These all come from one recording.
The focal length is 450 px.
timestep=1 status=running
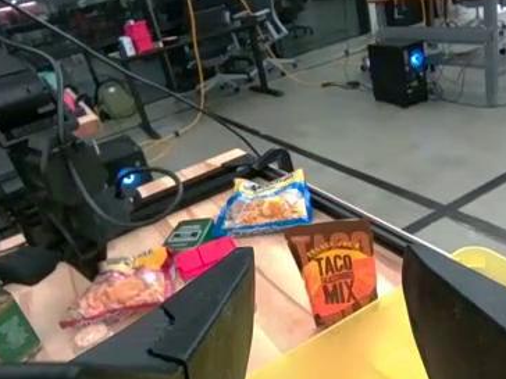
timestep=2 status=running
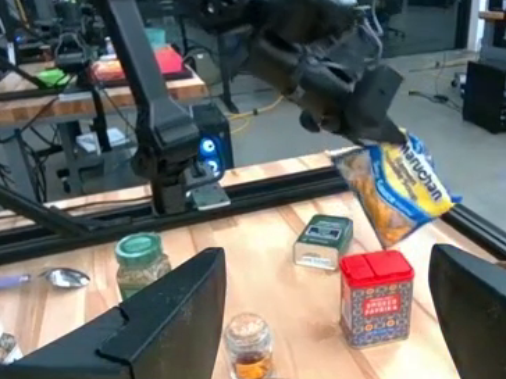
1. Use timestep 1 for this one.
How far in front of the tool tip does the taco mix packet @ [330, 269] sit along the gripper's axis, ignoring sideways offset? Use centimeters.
27.5 centimetres.
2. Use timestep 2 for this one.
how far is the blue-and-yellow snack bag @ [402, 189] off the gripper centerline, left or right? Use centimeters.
10.7 centimetres to the right.
